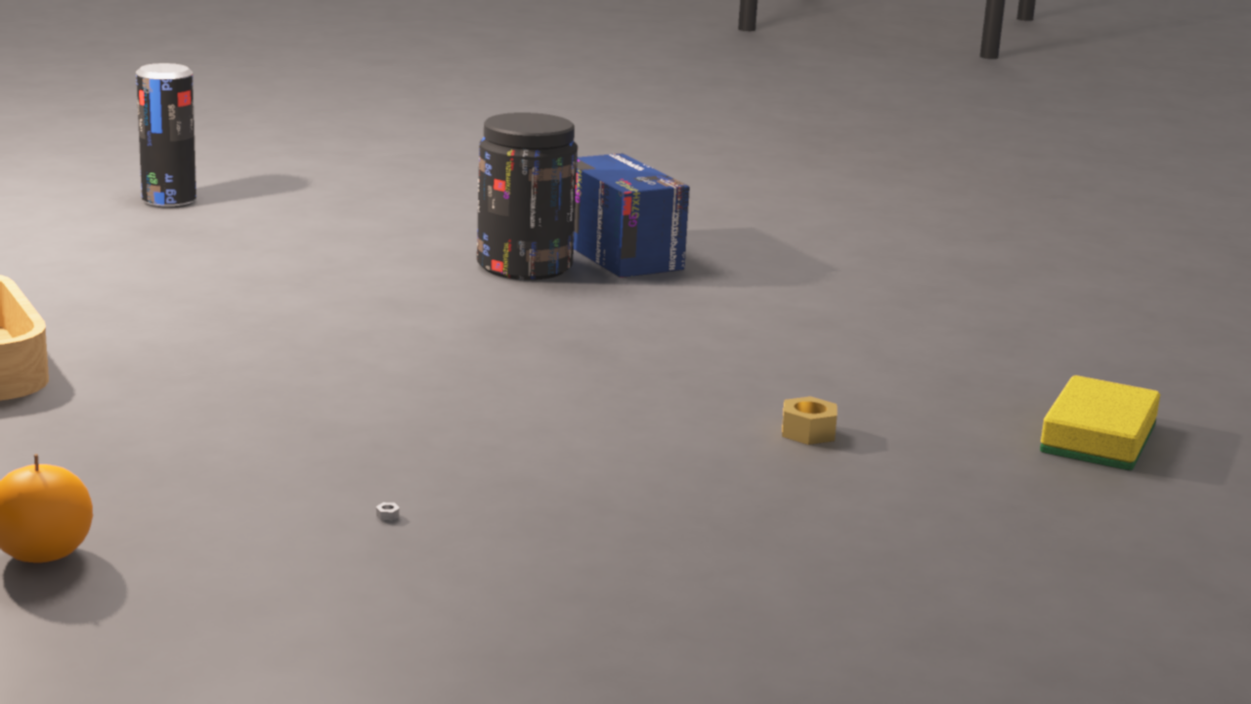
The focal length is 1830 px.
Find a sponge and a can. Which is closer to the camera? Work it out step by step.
Sponge: pixel (1100, 422), depth ~ 131.4 cm
Can: pixel (166, 135), depth ~ 176.5 cm
Compare the depths: 131.4 < 176.5
Answer: sponge
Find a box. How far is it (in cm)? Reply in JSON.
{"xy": [629, 216], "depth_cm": 164.3}
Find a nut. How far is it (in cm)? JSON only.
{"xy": [387, 511], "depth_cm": 116.5}
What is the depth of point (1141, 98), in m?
2.529
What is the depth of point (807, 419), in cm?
131.3
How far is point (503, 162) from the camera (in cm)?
160.2
